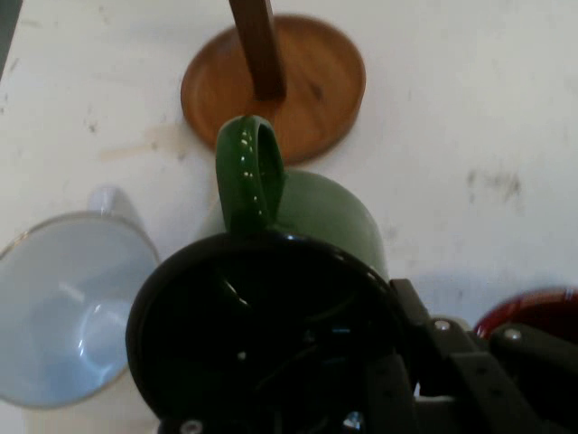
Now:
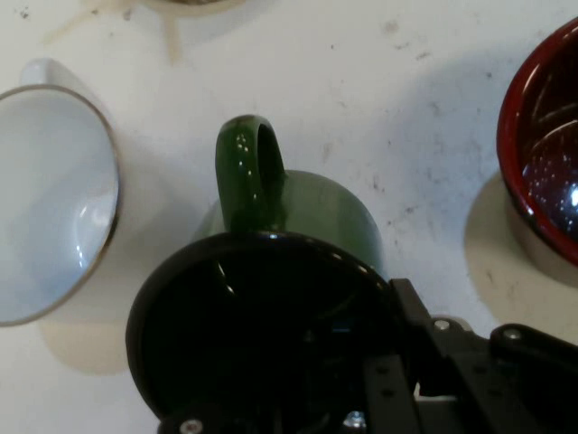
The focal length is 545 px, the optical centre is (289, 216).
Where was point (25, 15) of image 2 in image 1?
[94, 130]
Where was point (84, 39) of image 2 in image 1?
[139, 165]
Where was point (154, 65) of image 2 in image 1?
[192, 204]
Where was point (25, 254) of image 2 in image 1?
[39, 339]
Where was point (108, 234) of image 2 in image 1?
hidden
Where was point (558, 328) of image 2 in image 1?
out of view
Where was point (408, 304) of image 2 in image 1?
on the gripper
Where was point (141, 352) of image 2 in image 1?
on the gripper
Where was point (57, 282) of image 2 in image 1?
[57, 370]
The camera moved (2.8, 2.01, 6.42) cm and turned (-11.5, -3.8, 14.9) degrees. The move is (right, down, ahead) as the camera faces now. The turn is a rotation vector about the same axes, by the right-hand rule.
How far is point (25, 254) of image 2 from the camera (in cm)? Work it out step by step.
Same point in image 1: (39, 339)
Lens distortion: small
Corrected for the turn = (39, 339) rotated by (11.5, 3.8, -14.9) degrees = (112, 279)
Disparity in x = 112 - 25 = 87 px
Pixels from centre = 112 - 289 = -177 px
Depth = (focal length · move right - pixels from centre · move ahead) / disparity = (545 · 2.8 - (-177) · 6.42) / 87 = (1526 - (-1136.34)) / 87 = 2662.34 / 87 = 30.6 cm
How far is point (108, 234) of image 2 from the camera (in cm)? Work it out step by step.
Same point in image 1: hidden, so can't triangulate
Depth by eye ≈ 21.7 cm
